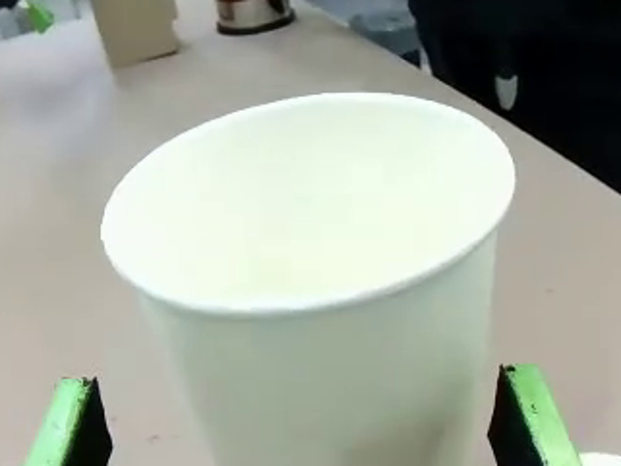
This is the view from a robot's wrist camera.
The direct distance between point 6,140 and the white cup at 306,312 works out to 618 mm.
Depth-wise, of the white cup at 306,312 and point 55,316, the nearer is the white cup at 306,312.
Relative to the camera, point 86,256 sits at a depth of 446 mm.
Point 463,294 is at a depth of 127 mm.
